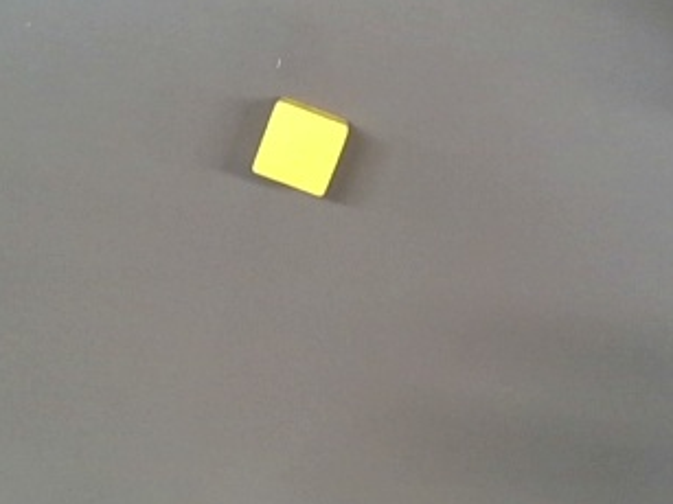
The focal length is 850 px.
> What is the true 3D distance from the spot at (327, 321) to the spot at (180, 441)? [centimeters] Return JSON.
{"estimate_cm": 14.6}
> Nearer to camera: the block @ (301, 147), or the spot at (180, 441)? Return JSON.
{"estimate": "block @ (301, 147)"}
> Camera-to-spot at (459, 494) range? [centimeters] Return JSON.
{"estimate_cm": 64.7}
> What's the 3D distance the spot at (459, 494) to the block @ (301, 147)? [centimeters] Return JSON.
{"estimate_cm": 29.5}
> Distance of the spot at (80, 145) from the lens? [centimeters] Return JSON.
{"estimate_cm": 59.2}
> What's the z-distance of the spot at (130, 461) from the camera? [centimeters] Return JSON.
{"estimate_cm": 64.6}
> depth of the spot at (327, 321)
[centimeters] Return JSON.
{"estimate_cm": 61.8}
